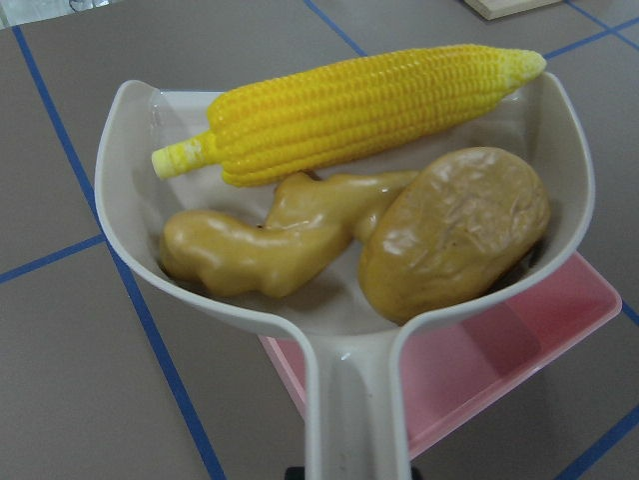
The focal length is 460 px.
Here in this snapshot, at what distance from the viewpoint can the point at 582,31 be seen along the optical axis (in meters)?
0.72

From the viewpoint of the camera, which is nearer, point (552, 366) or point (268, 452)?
point (268, 452)

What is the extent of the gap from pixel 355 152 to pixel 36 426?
0.34 metres

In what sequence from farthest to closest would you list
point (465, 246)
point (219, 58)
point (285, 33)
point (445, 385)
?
point (285, 33) > point (219, 58) > point (445, 385) > point (465, 246)

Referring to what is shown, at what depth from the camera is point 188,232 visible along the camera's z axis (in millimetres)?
180

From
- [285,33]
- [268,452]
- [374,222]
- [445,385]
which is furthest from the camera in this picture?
[285,33]

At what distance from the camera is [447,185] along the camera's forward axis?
0.17 meters

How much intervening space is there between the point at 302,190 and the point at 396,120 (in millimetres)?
50

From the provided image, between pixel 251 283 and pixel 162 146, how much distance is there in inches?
3.47

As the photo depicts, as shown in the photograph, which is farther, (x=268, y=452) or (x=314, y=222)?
(x=268, y=452)

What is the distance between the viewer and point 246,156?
0.622ft

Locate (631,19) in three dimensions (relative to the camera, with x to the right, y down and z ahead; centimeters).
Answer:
(50.8, -36.4, 75.0)

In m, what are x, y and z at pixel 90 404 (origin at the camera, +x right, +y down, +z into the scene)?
(-0.183, 0.129, 0.370)

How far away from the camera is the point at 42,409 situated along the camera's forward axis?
1.197 feet

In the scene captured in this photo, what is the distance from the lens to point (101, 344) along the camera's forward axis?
0.40m

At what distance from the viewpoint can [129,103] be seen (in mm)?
207

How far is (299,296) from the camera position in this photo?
19.8 centimetres

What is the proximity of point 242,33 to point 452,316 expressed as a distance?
0.62 meters

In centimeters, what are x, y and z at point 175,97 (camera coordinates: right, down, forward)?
(-6.8, -6.9, 21.9)

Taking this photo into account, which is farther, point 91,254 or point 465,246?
point 91,254

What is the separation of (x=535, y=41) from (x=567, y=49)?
0.05m

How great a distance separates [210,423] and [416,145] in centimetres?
27.5

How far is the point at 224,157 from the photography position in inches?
7.54
